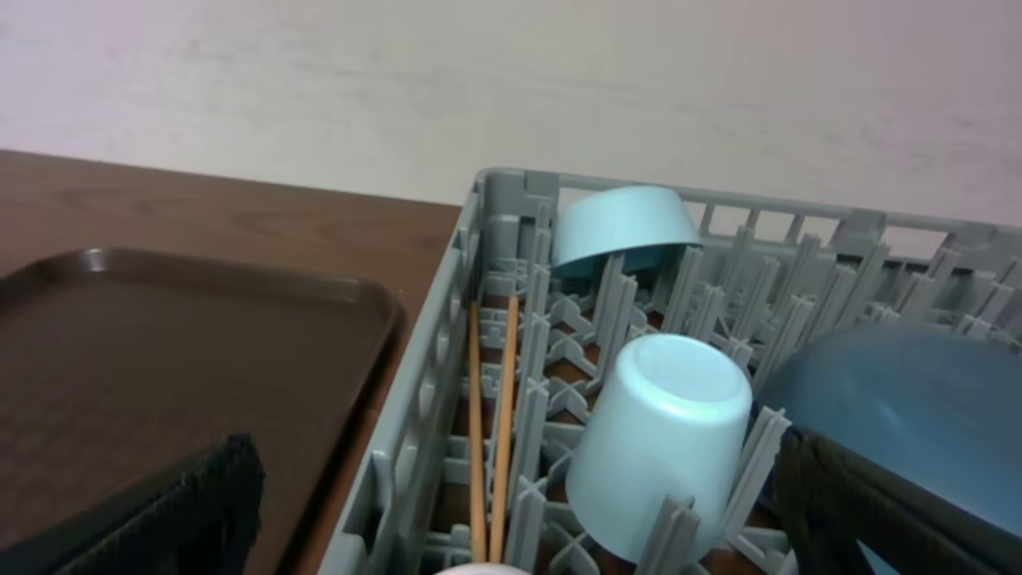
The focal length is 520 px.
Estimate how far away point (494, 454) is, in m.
0.288
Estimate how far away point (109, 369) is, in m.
0.335
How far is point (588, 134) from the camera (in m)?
0.569
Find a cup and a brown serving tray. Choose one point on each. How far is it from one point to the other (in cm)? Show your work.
Cup: pixel (658, 449), depth ≈ 20.5 cm
Brown serving tray: pixel (168, 350), depth ≈ 35.7 cm
Gap across the image ≈ 29.6 cm
Depth gap = 35.7 − 20.5 = 15.2 cm
Total distance = √(gap across the image² + depth gap²) = √(29.6² + 15.2²) = 33.3 cm
